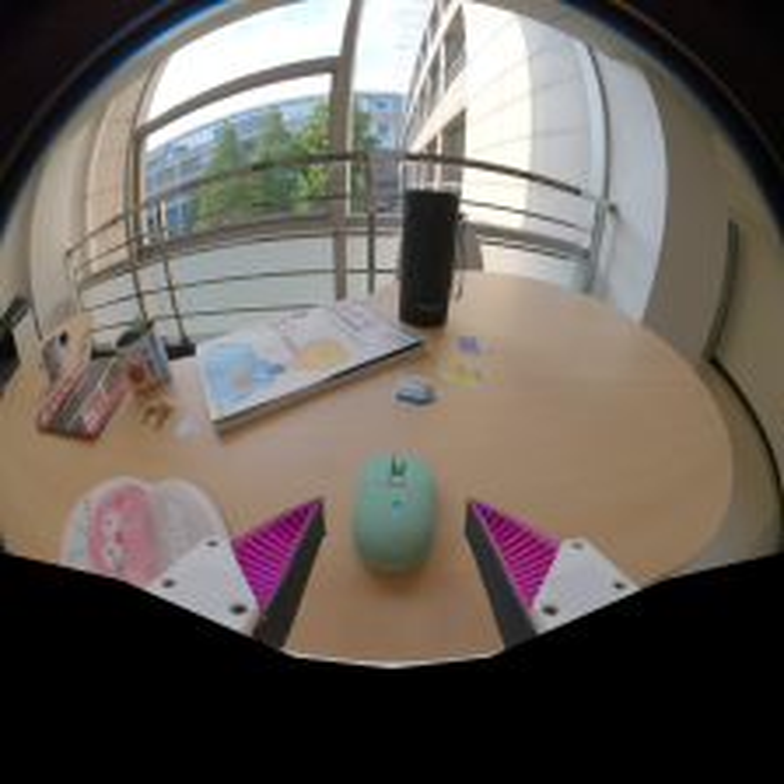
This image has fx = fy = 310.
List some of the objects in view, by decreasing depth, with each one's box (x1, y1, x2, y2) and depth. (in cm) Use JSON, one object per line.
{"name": "black tumbler", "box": [399, 189, 458, 326], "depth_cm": 40.7}
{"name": "yellow sticker", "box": [441, 364, 483, 388], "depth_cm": 37.2}
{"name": "magazine", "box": [196, 301, 424, 430], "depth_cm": 34.9}
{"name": "green computer mouse", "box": [354, 452, 434, 570], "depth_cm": 19.8}

